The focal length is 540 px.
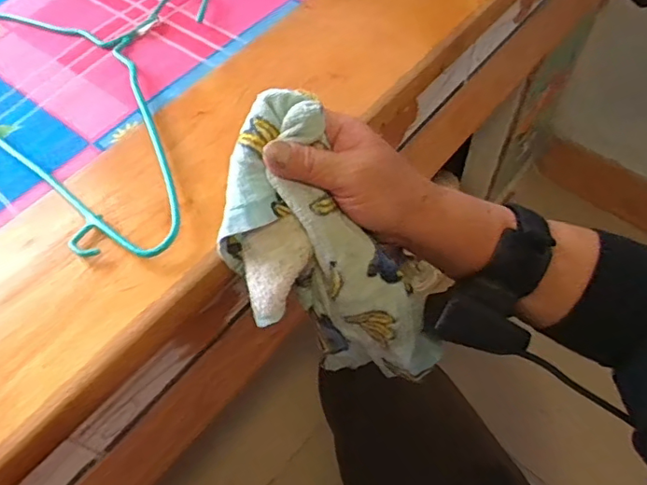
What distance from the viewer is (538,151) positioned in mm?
1275

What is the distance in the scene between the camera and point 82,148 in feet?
1.38

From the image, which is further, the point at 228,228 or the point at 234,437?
the point at 234,437

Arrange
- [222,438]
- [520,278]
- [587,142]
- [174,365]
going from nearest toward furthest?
[520,278]
[174,365]
[222,438]
[587,142]

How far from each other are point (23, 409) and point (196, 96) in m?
0.26

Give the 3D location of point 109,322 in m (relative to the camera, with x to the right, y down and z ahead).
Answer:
(-0.131, 0.049, 0.331)

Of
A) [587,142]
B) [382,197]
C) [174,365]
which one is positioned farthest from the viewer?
[587,142]

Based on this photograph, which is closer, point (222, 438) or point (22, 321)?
point (22, 321)

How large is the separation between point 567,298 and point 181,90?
33.0 cm

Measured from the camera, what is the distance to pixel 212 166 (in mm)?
384

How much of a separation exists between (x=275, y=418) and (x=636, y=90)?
912mm

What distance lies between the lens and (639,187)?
1190mm

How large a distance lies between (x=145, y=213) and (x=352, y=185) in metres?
0.15

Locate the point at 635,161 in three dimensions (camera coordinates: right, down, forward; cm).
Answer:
(66.3, -17.2, 114.9)

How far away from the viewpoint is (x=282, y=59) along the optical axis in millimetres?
445

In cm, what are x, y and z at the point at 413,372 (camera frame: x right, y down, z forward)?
(6.3, 9.1, 37.8)

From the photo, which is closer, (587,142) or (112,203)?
(112,203)

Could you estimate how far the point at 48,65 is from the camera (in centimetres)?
48.6

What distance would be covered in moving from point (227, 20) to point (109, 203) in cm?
22.3

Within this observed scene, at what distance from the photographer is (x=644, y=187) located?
1181 mm

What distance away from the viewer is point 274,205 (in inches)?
12.94

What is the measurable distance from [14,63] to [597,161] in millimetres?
1145

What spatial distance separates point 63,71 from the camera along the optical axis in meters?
0.48
